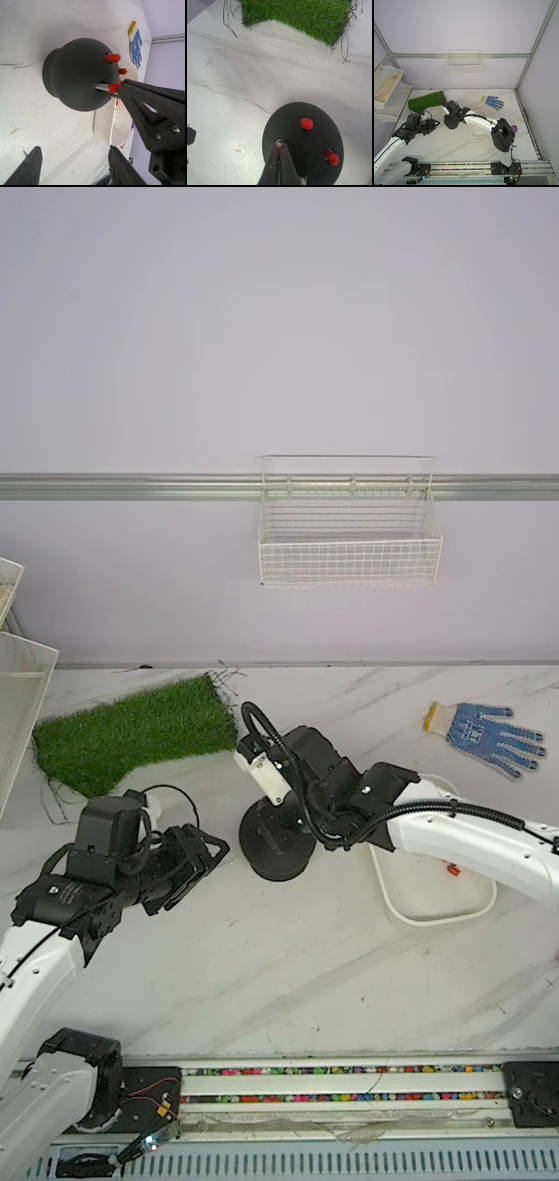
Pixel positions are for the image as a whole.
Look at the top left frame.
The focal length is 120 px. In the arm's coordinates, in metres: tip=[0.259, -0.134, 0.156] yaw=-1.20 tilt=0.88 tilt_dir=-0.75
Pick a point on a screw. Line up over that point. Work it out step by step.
Screw: pixel (102, 87)
Going straight down, the gripper lands at: (11, 112)
Offset right in the image ≈ 0.071 m
Offset up in the image ≈ 0.040 m
Image right, in the arm's axes = (cos(yaw), sin(yaw)) = (cos(-1.20), sin(-1.20)) = (0.362, -0.932)
Image up, in the arm's axes = (-sin(yaw), cos(yaw)) = (0.932, 0.362)
Move = offset right × image right + offset up × image up = 0.071 × (0.362, -0.932) + 0.040 × (0.932, 0.362) = (0.063, -0.052) m
New position = tip + move = (0.259, -0.134) + (0.063, -0.052) = (0.322, -0.186) m
Length of the move = √(0.063² + (-0.052)²) = 0.082 m
Lined up to begin with (within 0.02 m)? 0.082 ≥ 0.02, so no
